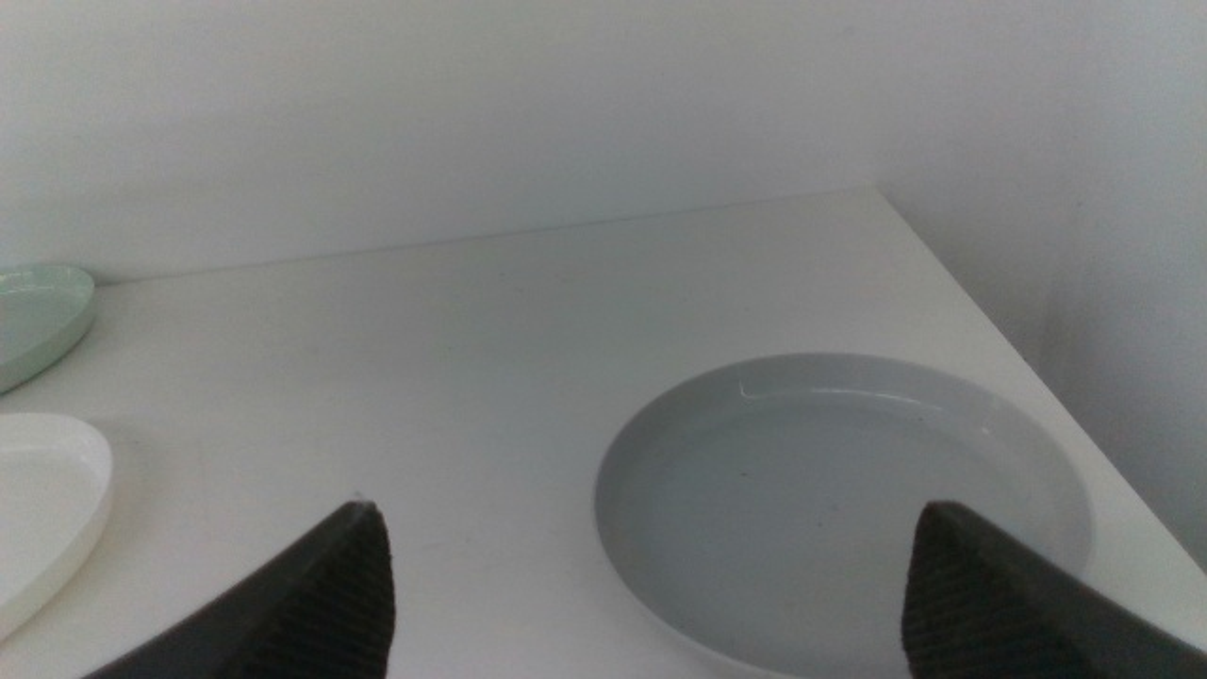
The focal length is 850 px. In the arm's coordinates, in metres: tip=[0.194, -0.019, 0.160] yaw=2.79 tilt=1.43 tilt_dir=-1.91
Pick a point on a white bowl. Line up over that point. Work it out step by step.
White bowl: at (38, 500)
Spot straight below the gripper: below the picture
Offset right in the picture ≈ -0.295 m
Offset up in the picture ≈ 0.235 m
Picture right, in the arm's axes = (cos(yaw), sin(yaw)) = (cos(2.79), sin(2.79)) = (-0.939, 0.344)
Picture up, in the arm's axes = (-sin(yaw), cos(yaw)) = (-0.344, -0.939)
Move = offset right × picture right + offset up × picture up = -0.295 × (-0.939, 0.344) + 0.235 × (-0.344, -0.939) = (0.196, -0.322) m
Target = tip + move = (0.194, -0.019) + (0.196, -0.322) = (0.390, -0.341) m
Distance to move = √(0.196² + (-0.322)²) = 0.377 m
Lined up before the move (within 0.02 m)? 0.377 ≥ 0.02, so no
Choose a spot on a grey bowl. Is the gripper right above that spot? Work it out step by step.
Grey bowl: at (851, 493)
Spot straight below the gripper: below the picture
Offset right in the picture ≈ 0.082 m
Offset up in the picture ≈ 0.200 m
Picture right, in the arm's axes = (cos(yaw), sin(yaw)) = (cos(2.79), sin(2.79)) = (-0.939, 0.344)
Picture up, in the arm's axes = (-sin(yaw), cos(yaw)) = (-0.344, -0.939)
Move = offset right × picture right + offset up × picture up = 0.082 × (-0.939, 0.344) + 0.200 × (-0.344, -0.939) = (-0.146, -0.160) m
Target = tip + move = (0.194, -0.019) + (-0.146, -0.160) = (0.048, -0.179) m
Distance to move = √((-0.146)² + (-0.160)²) = 0.217 m
Lined up (within 0.02 m)? 0.217 ≥ 0.02, so no
